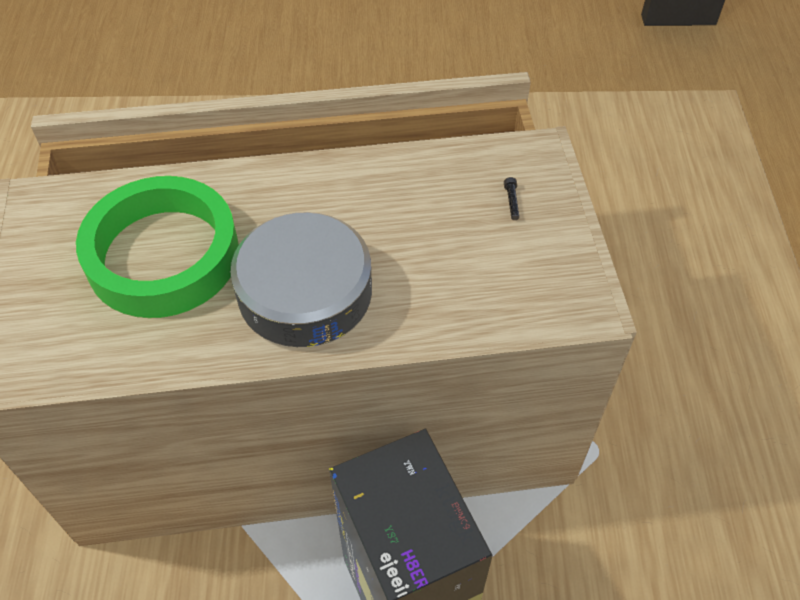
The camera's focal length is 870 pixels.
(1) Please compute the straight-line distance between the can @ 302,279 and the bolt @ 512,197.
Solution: 16.4 cm
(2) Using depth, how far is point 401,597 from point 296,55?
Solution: 217.9 cm
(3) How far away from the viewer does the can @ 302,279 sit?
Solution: 51.4 cm
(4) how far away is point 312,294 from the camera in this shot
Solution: 50.8 cm
